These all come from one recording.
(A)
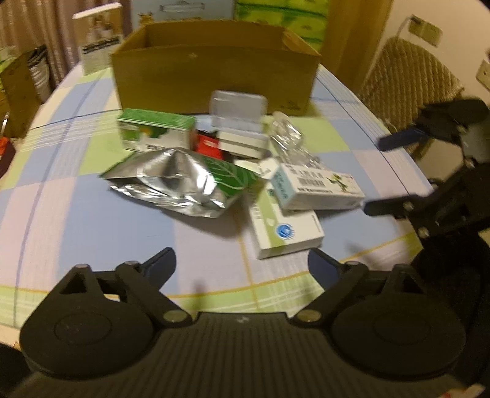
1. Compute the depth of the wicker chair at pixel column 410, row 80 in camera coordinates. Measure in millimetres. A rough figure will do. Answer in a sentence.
I'd say 626mm.
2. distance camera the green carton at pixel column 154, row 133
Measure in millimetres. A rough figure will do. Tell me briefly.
283mm from the camera.
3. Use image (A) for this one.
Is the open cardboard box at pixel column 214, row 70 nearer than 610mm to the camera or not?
Yes.
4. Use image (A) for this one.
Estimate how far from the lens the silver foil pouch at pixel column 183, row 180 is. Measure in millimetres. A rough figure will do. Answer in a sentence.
I'd estimate 236mm.
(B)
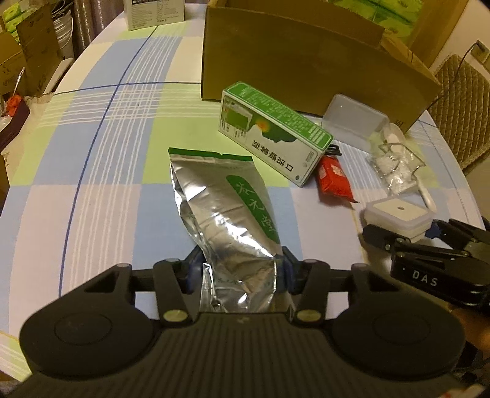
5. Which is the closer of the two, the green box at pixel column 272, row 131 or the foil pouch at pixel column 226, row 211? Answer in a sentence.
The foil pouch is closer to the camera.
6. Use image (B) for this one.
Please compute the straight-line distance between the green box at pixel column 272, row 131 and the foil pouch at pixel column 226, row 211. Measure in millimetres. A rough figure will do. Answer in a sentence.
I'd say 104mm.
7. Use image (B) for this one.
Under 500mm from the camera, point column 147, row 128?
Yes.
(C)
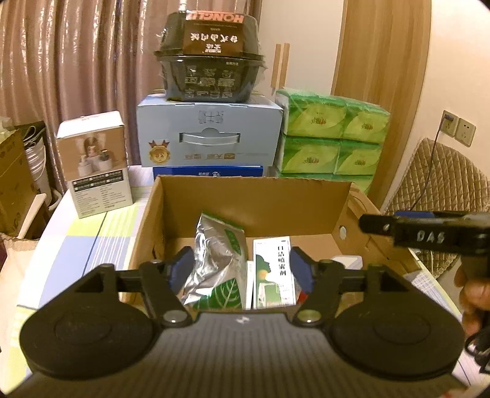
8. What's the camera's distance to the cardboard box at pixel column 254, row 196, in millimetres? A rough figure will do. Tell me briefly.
Approximately 365mm.
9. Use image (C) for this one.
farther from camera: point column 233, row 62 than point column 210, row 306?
Yes.
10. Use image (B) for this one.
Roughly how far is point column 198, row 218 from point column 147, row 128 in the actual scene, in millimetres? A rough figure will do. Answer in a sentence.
It's about 162mm.
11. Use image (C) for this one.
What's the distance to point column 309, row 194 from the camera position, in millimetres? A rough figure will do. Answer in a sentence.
Its depth is about 377mm.
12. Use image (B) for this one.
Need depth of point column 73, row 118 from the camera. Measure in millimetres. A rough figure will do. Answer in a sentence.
It's roughly 232mm from the lens.
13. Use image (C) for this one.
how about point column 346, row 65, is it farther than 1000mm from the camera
No.
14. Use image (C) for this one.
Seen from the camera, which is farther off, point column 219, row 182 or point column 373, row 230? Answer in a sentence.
That's point column 219, row 182.
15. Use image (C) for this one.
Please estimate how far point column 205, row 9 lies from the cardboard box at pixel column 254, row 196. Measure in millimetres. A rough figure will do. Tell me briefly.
Approximately 1275mm.
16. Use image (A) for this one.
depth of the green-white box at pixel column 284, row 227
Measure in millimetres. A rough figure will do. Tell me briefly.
Roughly 237mm from the viewpoint.
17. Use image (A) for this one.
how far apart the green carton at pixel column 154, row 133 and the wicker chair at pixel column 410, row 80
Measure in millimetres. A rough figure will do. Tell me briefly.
~925mm
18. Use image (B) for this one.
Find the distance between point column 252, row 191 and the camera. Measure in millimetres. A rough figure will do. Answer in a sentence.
Point column 252, row 191 sits about 157mm away.
